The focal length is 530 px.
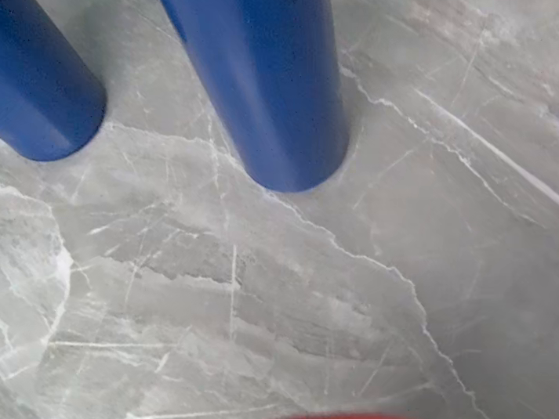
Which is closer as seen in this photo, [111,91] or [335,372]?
[335,372]

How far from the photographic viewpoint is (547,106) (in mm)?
286

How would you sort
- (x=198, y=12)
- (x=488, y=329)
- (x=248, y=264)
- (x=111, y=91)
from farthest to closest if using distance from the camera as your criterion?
(x=111, y=91)
(x=248, y=264)
(x=488, y=329)
(x=198, y=12)

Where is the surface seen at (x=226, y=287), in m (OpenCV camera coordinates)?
(-0.026, 0.038, 0.275)

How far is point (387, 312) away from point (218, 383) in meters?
0.091

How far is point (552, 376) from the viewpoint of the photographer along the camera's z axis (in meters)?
0.234

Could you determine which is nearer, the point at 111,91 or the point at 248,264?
the point at 248,264

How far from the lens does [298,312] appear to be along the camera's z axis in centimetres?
26.4

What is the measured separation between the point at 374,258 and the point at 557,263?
9.2 centimetres

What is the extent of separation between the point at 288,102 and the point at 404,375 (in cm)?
13.0

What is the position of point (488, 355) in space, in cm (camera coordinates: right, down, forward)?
(10.3, 6.6, 24.2)

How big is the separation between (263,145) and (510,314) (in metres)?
0.142

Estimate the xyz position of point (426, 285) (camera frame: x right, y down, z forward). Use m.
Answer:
(0.076, 0.036, 0.259)

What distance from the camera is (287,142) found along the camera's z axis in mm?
246

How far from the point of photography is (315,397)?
248mm

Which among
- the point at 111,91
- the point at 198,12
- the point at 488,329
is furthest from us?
the point at 111,91

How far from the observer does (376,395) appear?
24.4 centimetres

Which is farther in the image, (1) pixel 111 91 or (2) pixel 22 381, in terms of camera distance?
(1) pixel 111 91

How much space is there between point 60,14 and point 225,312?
21.0 cm

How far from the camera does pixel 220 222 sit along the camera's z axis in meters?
0.289

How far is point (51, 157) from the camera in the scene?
0.316 m

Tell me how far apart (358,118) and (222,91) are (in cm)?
10.3

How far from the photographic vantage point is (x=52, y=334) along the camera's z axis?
0.280 m
